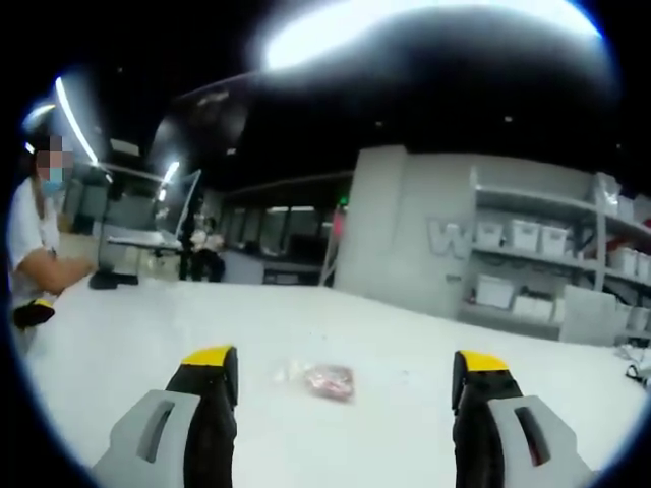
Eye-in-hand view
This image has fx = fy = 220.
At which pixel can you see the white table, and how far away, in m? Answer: x=366, y=325, 0.62 m
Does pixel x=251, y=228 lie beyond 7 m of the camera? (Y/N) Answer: N
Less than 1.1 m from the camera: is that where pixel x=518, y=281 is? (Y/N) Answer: N
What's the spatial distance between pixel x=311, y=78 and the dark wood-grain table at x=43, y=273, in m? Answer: can't see any dark wood-grain table
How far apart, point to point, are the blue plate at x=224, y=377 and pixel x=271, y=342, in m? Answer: not in frame
